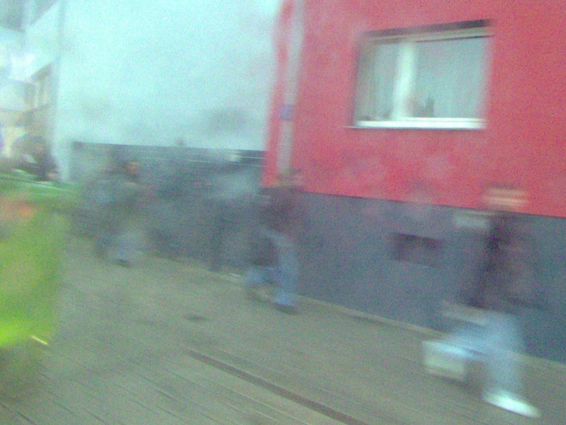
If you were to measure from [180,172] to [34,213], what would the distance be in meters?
5.22

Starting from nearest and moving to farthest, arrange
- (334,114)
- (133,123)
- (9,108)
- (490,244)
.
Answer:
1. (490,244)
2. (334,114)
3. (133,123)
4. (9,108)

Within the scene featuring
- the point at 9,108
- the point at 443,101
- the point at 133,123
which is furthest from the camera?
the point at 9,108

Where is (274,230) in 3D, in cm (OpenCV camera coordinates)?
(-8, 20, 592)

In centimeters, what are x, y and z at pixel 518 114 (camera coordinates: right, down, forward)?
(251, -101, 495)

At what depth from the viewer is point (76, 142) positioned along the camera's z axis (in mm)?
11282

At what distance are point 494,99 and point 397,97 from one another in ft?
5.22

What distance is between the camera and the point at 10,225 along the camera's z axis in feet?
11.5

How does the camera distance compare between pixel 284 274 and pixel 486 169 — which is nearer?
pixel 486 169

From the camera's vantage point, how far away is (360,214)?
6240 mm

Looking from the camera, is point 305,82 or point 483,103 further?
point 305,82

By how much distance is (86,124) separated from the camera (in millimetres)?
11359

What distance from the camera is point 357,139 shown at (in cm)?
632

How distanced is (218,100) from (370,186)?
7.93 metres

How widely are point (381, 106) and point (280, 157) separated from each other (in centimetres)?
159

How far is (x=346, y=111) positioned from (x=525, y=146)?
237 cm

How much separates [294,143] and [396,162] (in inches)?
64.1

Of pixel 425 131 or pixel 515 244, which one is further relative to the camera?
pixel 425 131

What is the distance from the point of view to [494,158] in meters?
5.12

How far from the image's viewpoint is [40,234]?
366 centimetres

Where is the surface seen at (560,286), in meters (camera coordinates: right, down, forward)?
(2.78, 0.71, 4.62)

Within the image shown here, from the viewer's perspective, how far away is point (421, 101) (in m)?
6.24

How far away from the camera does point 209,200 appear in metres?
8.29
